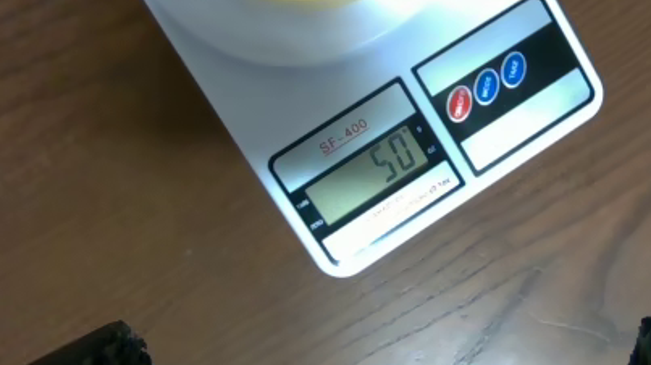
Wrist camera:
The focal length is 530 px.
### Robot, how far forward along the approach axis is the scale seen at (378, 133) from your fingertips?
0.138m forward.

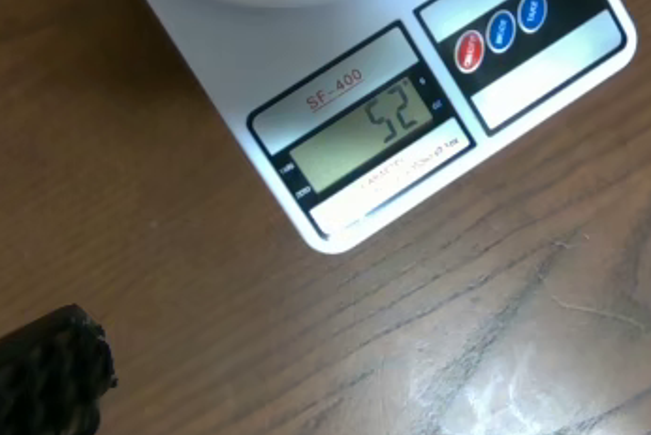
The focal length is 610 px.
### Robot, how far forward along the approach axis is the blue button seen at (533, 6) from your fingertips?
0.157m forward.

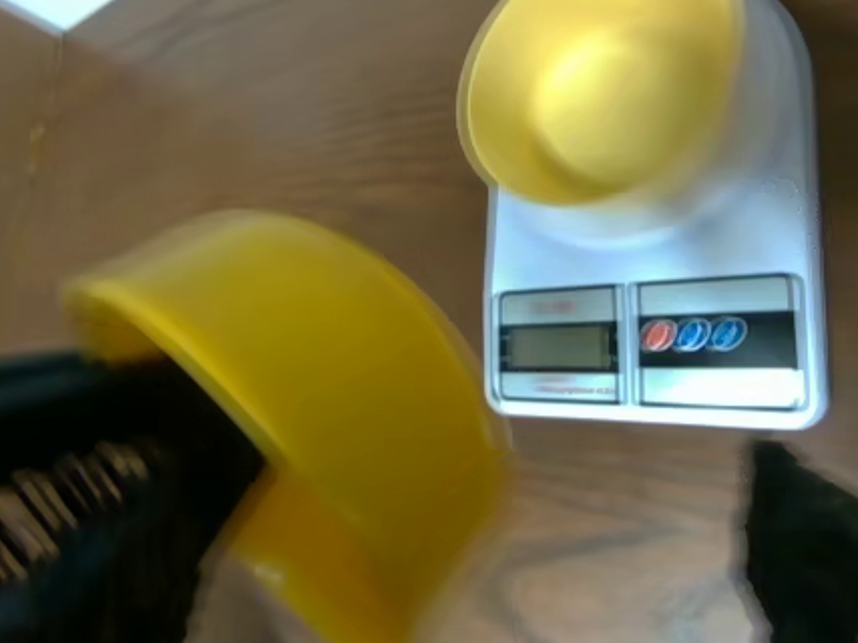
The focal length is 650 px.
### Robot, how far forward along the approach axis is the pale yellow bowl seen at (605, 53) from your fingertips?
0.255m forward.

